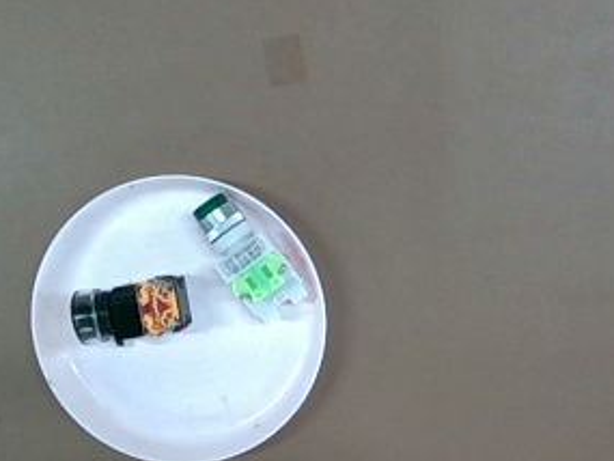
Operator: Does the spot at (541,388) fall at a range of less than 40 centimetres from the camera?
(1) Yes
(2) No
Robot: (2)
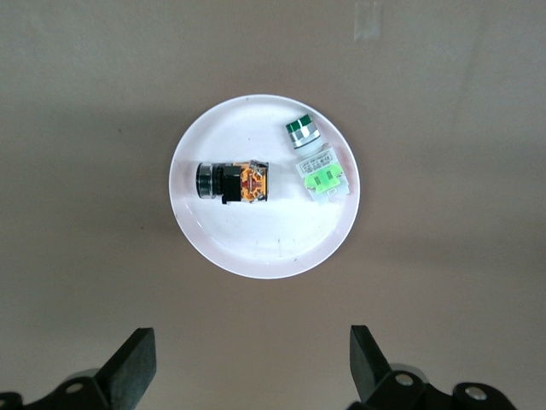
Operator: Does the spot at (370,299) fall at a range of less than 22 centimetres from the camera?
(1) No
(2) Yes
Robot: (1)
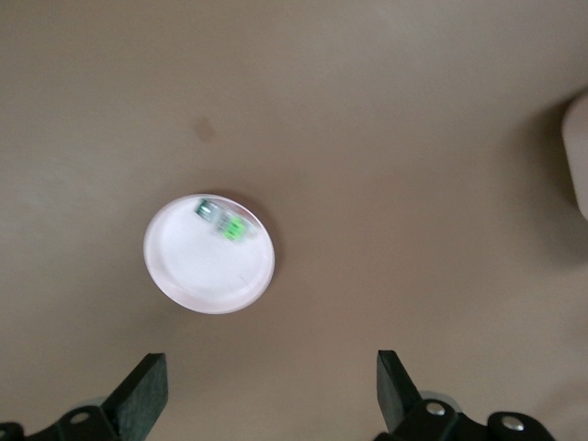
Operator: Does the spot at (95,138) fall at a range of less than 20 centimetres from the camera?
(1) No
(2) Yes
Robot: (1)
